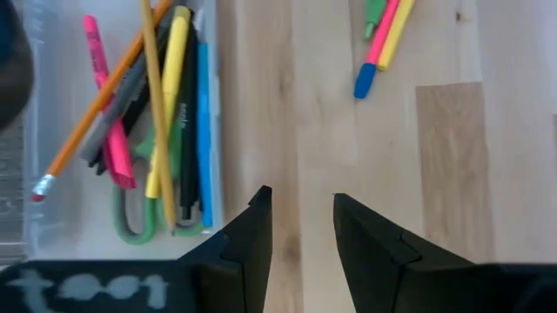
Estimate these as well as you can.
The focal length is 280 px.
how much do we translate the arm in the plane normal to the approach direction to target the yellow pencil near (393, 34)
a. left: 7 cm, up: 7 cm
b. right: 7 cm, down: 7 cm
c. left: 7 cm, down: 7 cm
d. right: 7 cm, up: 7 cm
d
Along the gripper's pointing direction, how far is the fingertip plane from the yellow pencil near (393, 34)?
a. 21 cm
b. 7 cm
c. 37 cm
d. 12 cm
d
